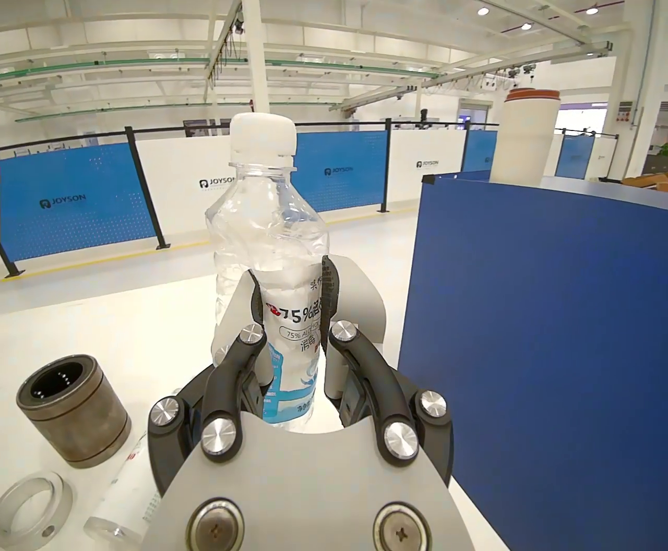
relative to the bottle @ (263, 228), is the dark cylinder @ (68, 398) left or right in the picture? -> left
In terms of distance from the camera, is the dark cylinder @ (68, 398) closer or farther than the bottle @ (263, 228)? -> farther
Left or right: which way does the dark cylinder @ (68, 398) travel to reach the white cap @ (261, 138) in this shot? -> right
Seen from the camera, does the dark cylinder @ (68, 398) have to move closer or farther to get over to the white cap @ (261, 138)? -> closer
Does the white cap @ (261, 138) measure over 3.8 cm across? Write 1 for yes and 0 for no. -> 0
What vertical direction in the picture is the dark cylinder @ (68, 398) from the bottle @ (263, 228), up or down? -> down
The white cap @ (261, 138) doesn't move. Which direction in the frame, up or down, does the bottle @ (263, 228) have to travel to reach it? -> up
